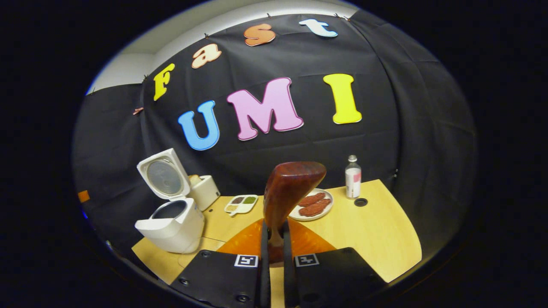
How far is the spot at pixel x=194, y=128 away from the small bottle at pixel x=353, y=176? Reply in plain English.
Somewhere around 924 mm.
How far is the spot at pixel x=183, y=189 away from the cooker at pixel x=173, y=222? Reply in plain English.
Somewhere around 239 mm.
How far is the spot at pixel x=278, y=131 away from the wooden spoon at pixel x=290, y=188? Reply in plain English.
Somewhere around 615 mm.
